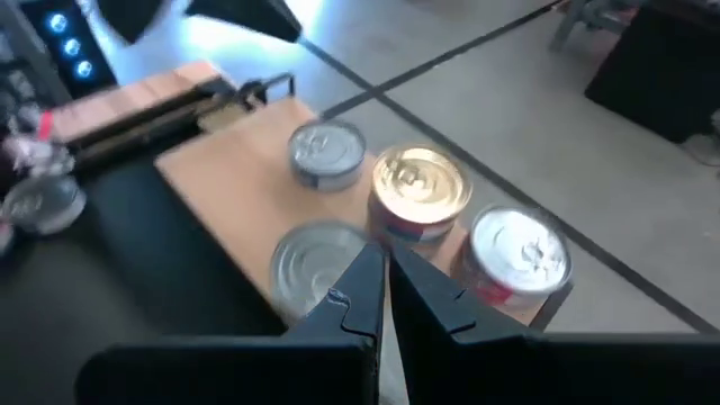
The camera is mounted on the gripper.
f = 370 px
(1) Which object lies further away from the lens, the gold lid at <421, 185> or the silver-lidded can at <326, 146>?
Solution: silver-lidded can
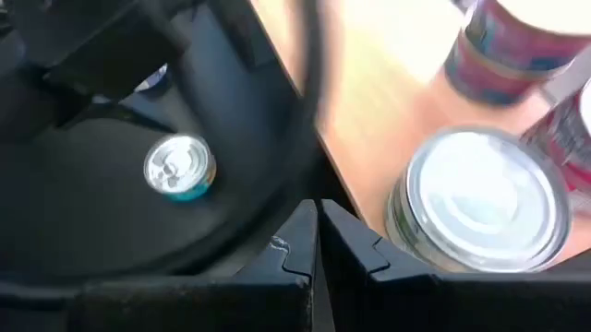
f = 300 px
(2) Which object lies further away from the lens, the silver-lidded can at <179, 164> or the carried tin at <520, 45>?
Solution: silver-lidded can
